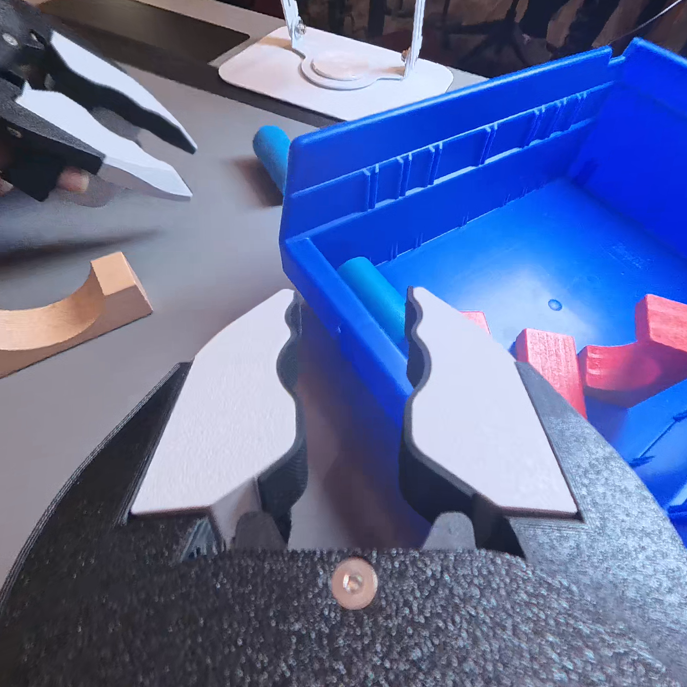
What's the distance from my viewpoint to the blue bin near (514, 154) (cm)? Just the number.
26
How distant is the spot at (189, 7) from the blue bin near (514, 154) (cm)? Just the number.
49
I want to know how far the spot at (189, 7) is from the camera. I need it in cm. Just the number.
47
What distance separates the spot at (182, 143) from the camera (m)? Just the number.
0.26
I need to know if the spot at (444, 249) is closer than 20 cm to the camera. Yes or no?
No.
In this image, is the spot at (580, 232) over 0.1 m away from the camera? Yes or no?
Yes.
